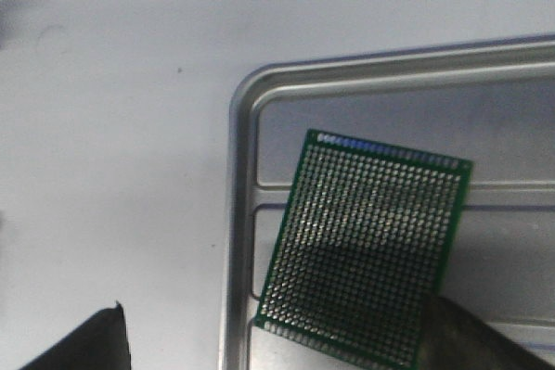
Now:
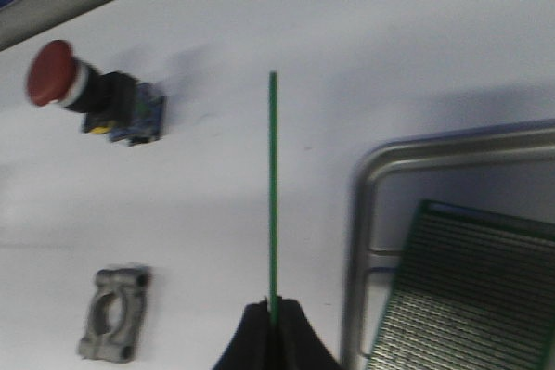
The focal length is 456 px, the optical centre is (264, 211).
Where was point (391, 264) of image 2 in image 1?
[279, 200]
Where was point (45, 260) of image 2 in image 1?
out of view
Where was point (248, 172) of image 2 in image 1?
[111, 98]
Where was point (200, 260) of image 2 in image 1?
[58, 205]
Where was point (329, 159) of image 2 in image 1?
[209, 84]
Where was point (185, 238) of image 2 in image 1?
[36, 180]
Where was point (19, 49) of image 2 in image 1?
out of view
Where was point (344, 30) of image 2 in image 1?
out of view
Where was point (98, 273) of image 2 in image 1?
out of view
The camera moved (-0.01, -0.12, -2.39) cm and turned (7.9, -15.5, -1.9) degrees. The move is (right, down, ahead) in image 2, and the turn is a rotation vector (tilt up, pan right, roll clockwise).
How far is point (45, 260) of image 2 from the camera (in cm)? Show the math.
In image 1: out of view, so can't triangulate
Estimated depth ≈ 34.2 cm
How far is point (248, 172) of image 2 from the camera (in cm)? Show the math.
In image 1: (111, 98)
Lens distortion: small
Corrected for the turn = (111, 98) rotated by (-7.9, 15.5, 1.9) degrees = (244, 164)
Shift in y = 164 - 172 = -8 px, too small to triangulate
Estimated depth ≈ 25.7 cm
